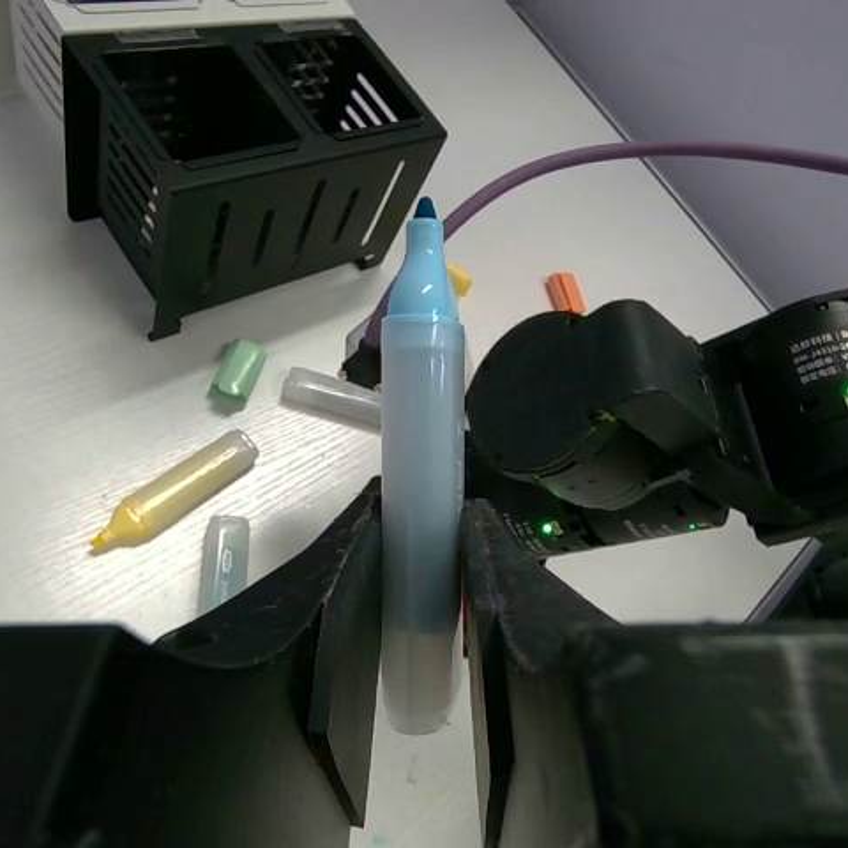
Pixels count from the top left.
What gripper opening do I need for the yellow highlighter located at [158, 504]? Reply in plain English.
About 0.024 metres.
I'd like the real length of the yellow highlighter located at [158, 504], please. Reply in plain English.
About 0.101 metres, I think.
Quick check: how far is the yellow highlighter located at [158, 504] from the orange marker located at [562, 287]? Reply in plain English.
approx 0.374 metres
